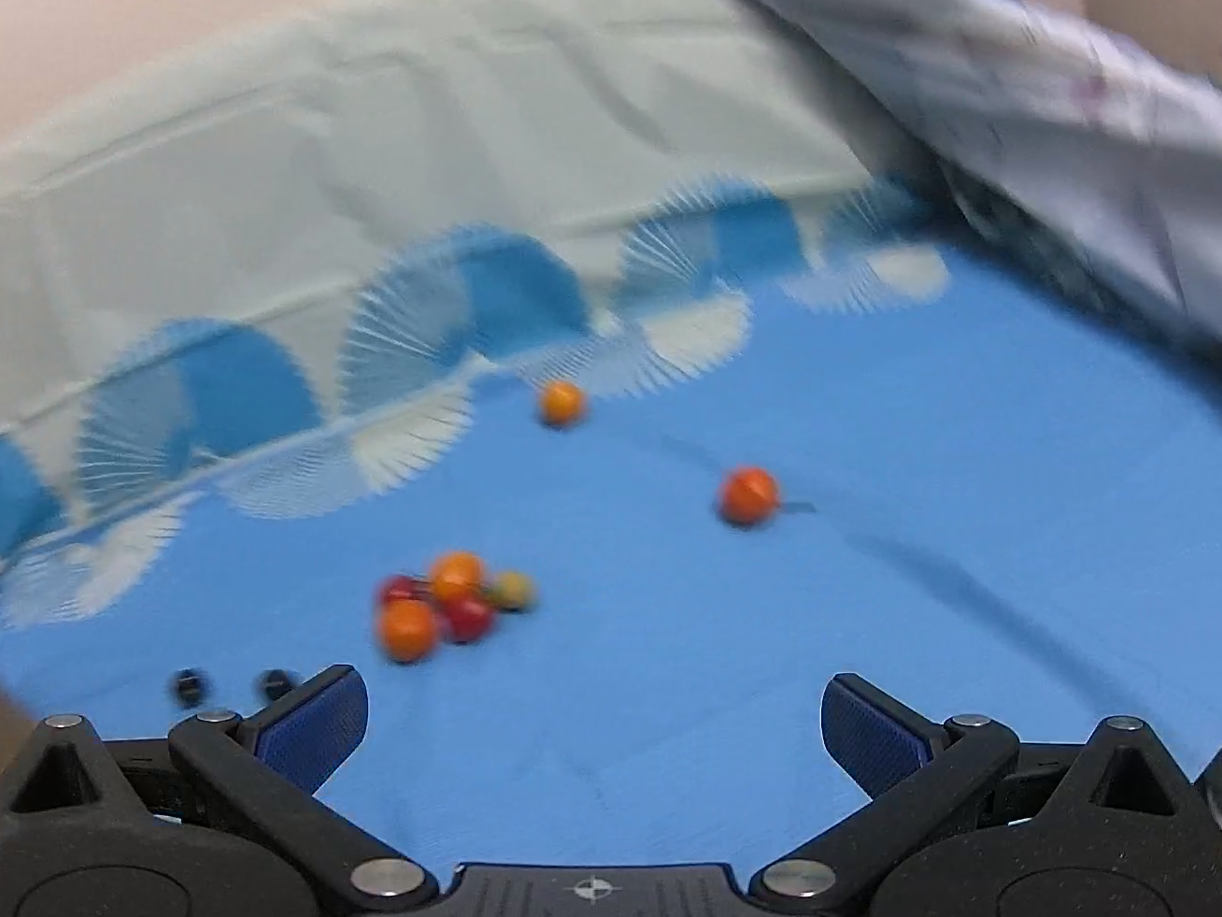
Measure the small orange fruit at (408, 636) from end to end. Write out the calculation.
Physical size: about 3.9 cm
Edges: (408, 600), (408, 663)
Apparent size = 663 - 600 = 63 px
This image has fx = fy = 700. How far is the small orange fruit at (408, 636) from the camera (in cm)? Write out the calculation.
Distance = focal length * physical size / apparent size = 700 * 3.9 / 63 = 43.3 cm
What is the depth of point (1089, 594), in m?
0.348
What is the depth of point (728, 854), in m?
0.286
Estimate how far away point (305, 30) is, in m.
0.531
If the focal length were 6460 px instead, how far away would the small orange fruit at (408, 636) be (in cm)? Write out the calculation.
Distance = focal length * physical size / apparent size = 6460 * 3.9 / 63 = 399.9 cm
